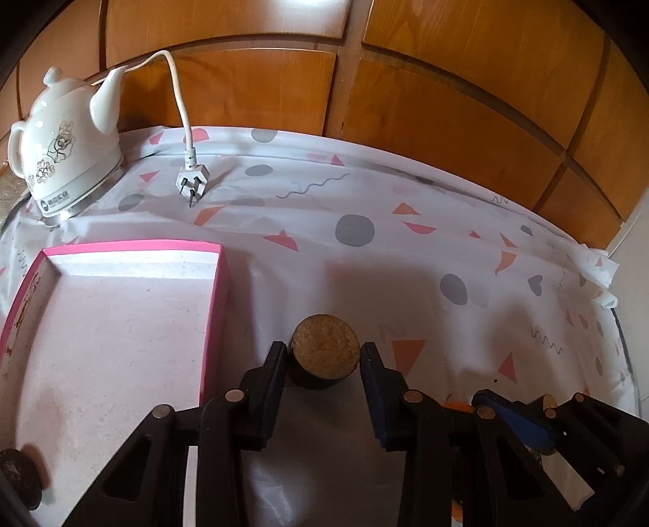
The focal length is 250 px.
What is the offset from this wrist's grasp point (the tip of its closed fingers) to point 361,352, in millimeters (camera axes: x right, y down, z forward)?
(19, -1, -16)

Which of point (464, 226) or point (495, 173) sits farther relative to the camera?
point (495, 173)

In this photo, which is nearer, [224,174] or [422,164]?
[224,174]

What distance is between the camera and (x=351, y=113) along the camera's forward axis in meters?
0.261

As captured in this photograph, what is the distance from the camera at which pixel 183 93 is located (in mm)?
226

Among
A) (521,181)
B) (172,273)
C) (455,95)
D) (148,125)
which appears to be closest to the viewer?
(172,273)

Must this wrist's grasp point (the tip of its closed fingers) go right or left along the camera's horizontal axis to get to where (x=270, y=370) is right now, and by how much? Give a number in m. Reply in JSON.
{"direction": "left", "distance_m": 0.020}

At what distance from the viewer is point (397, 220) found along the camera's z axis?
0.196 m

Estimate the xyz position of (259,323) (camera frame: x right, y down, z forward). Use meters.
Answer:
(-0.037, 0.024, 0.142)

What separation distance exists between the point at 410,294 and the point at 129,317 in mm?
199

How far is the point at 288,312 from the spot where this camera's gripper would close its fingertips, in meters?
0.033

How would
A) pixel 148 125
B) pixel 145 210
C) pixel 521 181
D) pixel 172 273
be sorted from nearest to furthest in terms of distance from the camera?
pixel 172 273 → pixel 145 210 → pixel 148 125 → pixel 521 181

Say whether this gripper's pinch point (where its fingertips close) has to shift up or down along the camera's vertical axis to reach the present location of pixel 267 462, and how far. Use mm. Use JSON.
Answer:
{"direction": "down", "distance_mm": 52}

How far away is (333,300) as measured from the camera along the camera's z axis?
0.539 feet

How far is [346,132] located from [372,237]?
0.183 m

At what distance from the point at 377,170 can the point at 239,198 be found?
0.170 m

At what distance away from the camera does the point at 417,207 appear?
25.5 cm

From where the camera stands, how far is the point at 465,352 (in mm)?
158

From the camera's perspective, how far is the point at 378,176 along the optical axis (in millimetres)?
273

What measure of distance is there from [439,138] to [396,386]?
32.4 centimetres

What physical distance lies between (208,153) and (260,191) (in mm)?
114

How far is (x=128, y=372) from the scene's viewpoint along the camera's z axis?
0.338 ft

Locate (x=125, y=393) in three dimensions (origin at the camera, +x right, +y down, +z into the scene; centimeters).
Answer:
(-10.9, 6.2, 9.6)

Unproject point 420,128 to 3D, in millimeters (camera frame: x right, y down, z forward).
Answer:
(129, -201, 262)

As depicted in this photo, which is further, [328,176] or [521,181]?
[521,181]

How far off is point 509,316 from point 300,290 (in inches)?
7.78

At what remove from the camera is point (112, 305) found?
124mm
